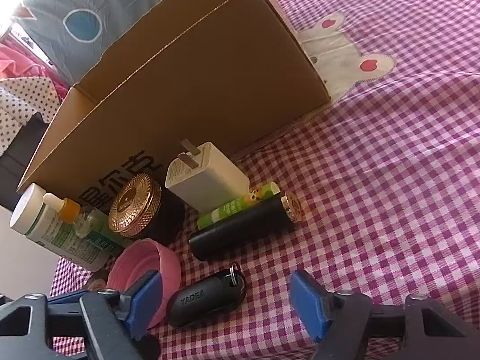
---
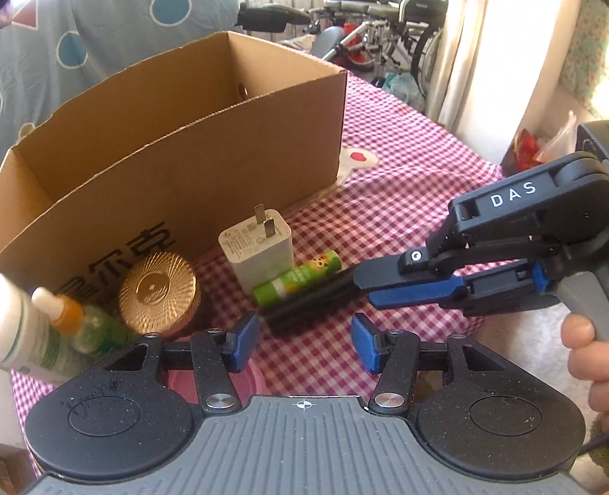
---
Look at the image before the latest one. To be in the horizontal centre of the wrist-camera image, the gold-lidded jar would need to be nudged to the right.
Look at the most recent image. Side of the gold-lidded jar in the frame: left.
